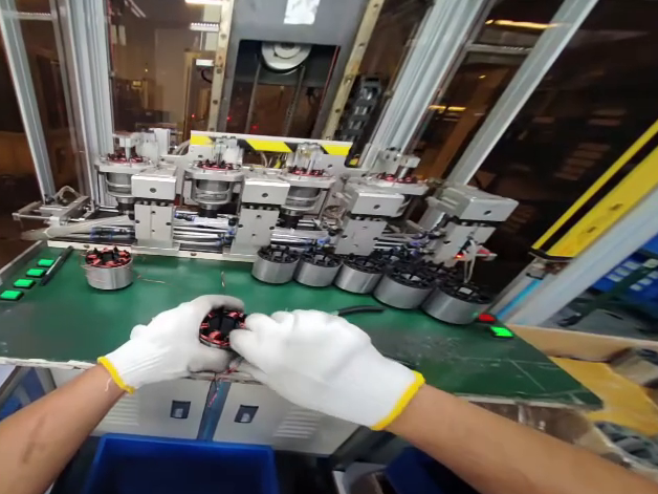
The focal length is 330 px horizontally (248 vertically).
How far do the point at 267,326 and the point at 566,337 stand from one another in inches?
23.87

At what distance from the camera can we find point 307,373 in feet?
0.759

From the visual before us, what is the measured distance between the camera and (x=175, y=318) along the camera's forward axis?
282 millimetres

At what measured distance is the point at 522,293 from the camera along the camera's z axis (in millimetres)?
660

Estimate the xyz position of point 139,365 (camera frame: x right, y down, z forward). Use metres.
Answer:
(-0.155, 0.137, 0.240)

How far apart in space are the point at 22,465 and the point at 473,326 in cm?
56.4

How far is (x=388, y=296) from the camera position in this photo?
0.540 m

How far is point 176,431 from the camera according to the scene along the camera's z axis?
2.484 ft

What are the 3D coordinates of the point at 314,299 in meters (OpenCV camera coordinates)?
(-0.023, 0.115, 0.566)

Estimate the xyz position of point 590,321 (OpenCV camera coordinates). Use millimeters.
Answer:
(1580, 677, 2906)

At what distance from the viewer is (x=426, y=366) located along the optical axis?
432 mm

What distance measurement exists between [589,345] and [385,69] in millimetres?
1271

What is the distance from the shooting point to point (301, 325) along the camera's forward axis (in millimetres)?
256

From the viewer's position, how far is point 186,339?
10.74 inches

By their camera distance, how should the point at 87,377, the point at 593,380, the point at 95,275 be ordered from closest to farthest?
the point at 87,377 → the point at 95,275 → the point at 593,380

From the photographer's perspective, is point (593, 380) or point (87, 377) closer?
point (87, 377)

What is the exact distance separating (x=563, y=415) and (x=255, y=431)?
2.196 ft

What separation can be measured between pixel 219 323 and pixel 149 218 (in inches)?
9.69

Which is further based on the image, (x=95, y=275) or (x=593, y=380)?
(x=593, y=380)

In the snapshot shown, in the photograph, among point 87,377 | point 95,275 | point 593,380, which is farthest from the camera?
point 593,380

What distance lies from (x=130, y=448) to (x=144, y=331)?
0.870m

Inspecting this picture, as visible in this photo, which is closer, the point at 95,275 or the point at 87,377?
the point at 87,377

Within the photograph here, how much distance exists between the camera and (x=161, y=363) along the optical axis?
0.818 ft
